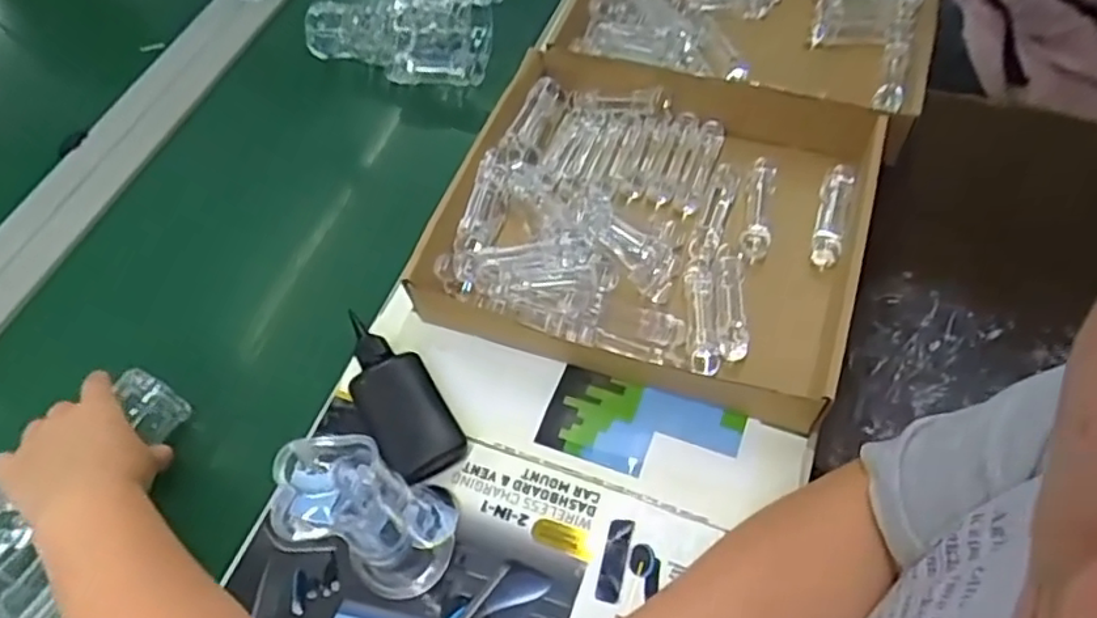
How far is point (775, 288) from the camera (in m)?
0.55
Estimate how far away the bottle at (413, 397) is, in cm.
53.0
